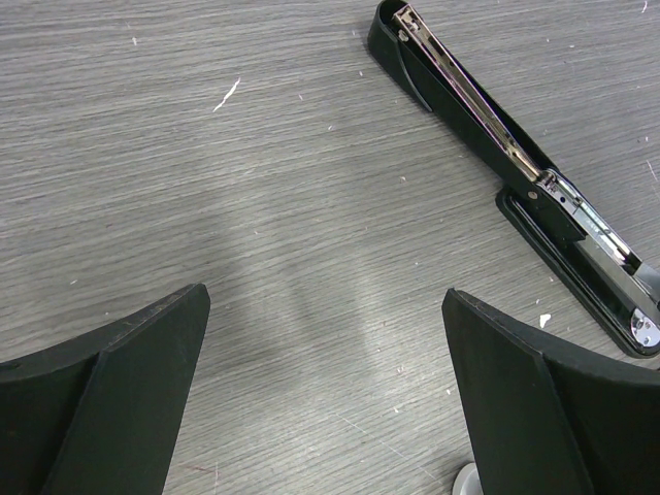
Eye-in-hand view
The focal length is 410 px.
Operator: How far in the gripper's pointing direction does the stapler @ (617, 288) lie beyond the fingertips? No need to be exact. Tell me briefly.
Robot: Roughly 60 mm.
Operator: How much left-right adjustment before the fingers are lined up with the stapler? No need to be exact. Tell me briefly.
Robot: 184 mm to the right.
